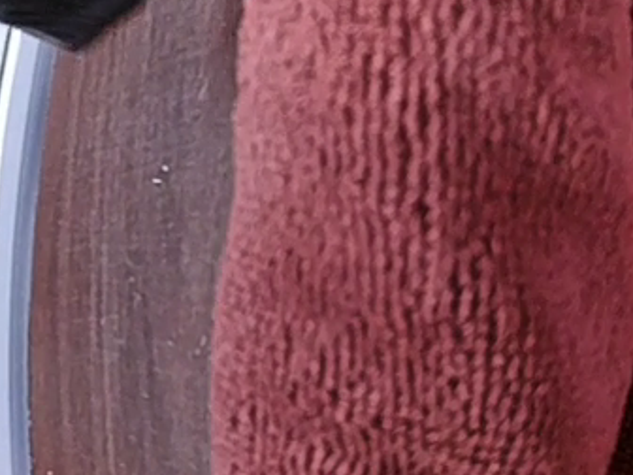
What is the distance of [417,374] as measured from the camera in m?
0.049

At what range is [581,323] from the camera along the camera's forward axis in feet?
0.166

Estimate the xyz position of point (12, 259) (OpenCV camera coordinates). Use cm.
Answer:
(-11.0, 0.6, 21.4)

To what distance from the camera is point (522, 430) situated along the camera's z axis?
49mm

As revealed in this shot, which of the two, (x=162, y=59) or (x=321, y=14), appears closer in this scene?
(x=321, y=14)

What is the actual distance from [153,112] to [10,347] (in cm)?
11.0

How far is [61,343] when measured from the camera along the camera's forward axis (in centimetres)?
18.3

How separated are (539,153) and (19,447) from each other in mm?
213

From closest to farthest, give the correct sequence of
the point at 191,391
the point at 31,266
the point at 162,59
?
1. the point at 191,391
2. the point at 162,59
3. the point at 31,266

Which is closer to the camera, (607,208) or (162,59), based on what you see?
(607,208)

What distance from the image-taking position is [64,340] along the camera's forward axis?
18.1 cm

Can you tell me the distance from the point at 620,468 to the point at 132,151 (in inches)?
5.45

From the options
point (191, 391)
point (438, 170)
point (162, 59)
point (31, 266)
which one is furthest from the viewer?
point (31, 266)

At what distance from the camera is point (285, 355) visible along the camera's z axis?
0.167 ft

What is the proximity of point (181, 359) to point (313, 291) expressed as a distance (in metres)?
0.100

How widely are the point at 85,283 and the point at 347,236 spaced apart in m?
0.144

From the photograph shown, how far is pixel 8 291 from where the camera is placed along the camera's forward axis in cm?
21.5

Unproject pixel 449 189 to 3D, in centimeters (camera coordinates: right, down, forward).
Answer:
(1.0, -0.4, 4.7)

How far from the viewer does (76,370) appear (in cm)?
17.6

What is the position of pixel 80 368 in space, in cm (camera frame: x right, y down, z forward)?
(-6.9, 3.6, 17.4)

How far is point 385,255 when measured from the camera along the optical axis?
48 mm

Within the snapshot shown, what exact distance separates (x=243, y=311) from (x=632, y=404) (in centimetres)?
4.8

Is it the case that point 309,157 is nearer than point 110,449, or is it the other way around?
point 309,157
